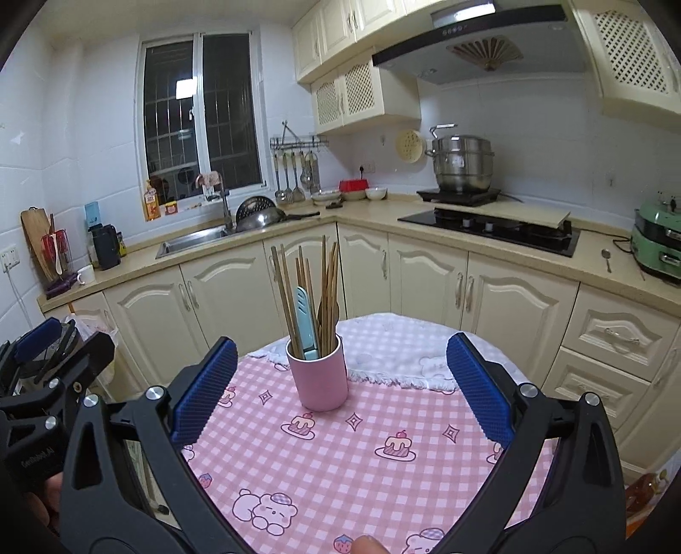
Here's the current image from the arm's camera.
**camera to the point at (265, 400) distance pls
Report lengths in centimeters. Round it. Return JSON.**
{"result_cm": 39}

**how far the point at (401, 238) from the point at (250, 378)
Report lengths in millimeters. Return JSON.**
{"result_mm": 836}

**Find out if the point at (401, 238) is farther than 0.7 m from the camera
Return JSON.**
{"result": true}

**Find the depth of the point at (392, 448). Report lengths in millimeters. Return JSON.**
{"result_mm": 287}

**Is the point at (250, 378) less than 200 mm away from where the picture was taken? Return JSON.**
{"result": false}

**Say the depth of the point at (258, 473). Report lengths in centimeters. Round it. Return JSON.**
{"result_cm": 26}

